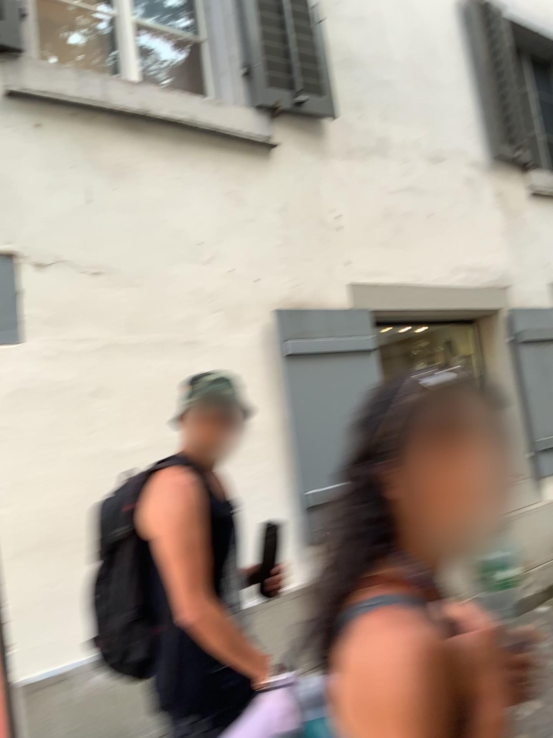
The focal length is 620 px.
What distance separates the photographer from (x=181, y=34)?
3.43 meters

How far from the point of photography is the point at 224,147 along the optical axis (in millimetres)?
3225

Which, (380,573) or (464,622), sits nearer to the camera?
(464,622)

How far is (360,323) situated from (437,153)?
1.61 m

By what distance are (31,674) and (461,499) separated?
2.11 meters

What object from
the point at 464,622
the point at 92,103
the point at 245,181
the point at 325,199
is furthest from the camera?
the point at 325,199

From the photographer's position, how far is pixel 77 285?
2674mm

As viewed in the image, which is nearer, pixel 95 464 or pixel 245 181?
pixel 95 464

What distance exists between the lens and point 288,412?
314 cm

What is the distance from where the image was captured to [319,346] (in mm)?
3279

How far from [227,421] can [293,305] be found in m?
1.60

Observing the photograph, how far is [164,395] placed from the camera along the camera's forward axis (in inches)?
112

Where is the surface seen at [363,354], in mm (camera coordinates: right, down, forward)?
(483, -70, 3492)

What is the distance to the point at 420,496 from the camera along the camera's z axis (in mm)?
807

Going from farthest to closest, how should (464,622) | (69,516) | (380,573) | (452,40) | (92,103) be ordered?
1. (452,40)
2. (92,103)
3. (69,516)
4. (380,573)
5. (464,622)

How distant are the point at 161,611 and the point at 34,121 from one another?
6.99ft

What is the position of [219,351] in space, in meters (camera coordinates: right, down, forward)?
(-0.29, -0.07, 3.03)

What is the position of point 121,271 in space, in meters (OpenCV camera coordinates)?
(-0.71, -0.44, 2.80)

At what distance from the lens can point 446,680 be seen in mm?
697

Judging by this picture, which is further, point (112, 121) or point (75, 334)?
point (112, 121)

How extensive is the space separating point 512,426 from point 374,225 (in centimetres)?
179

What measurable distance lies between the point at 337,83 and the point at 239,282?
1.58 metres

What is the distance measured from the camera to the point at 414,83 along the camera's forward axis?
4266 millimetres
